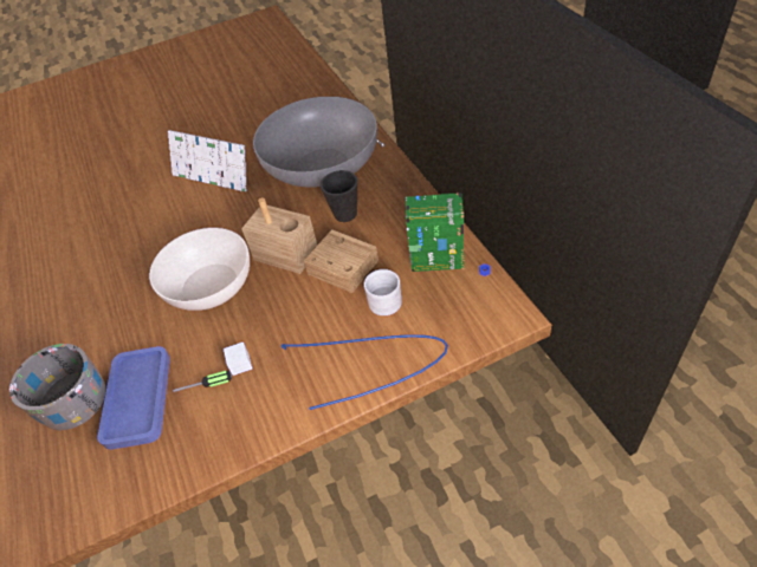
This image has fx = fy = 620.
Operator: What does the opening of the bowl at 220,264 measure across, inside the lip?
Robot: 14.8 cm
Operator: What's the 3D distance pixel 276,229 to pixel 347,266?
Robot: 12.3 cm
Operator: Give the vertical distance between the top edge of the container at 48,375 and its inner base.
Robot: 6.0 cm
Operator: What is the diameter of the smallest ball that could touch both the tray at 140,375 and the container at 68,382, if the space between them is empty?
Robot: 0.7 cm
